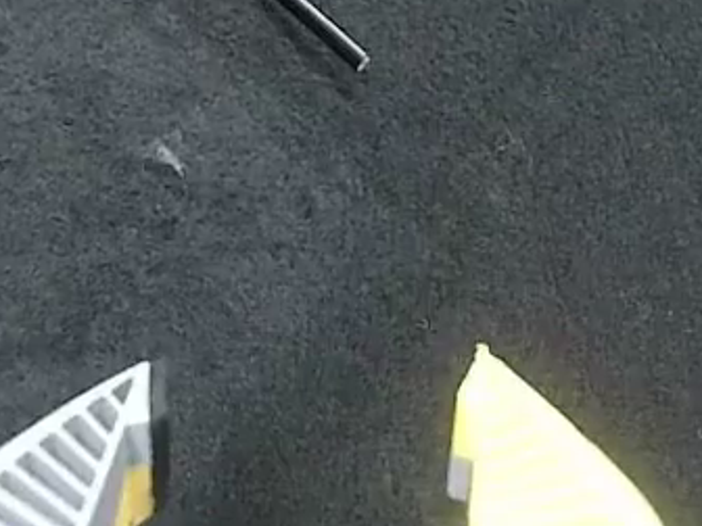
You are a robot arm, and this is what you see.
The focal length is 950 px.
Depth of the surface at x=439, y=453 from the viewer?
19.6 centimeters.
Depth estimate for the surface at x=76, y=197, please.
18.8 centimeters.
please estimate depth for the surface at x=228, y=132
20.9 centimeters.
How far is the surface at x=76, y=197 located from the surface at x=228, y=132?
3.9 centimeters.
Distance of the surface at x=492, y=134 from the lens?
23.9 centimeters.
